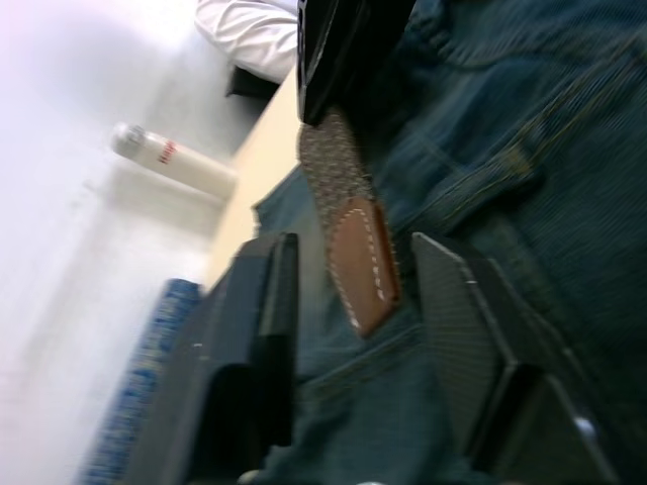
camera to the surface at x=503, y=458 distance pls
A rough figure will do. Roughly 7 centimeters
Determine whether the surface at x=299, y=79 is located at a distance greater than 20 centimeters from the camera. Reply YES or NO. NO
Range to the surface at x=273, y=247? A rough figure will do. Roughly 8 centimeters
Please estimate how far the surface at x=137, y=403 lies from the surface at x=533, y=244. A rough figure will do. Roughly 52 centimeters
